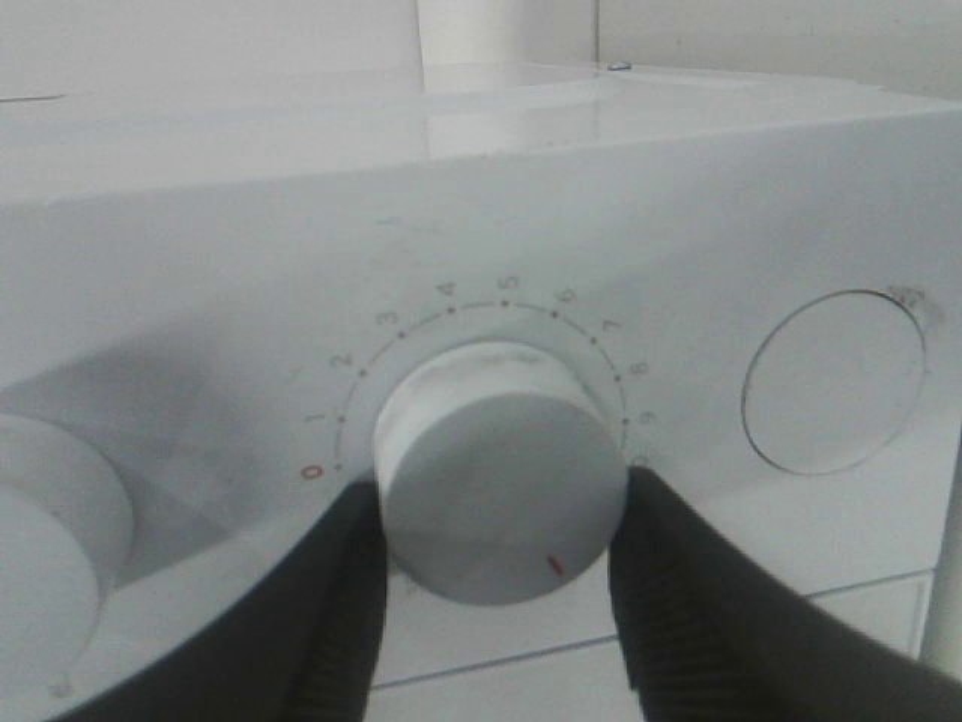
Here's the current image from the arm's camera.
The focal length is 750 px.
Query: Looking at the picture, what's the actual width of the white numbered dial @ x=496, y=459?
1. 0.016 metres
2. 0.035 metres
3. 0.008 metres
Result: 2
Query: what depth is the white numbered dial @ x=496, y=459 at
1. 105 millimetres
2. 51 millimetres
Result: 1
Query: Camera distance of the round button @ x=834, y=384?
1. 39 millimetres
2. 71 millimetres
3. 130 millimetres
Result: 3
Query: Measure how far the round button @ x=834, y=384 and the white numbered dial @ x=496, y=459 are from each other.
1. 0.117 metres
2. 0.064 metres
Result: 2
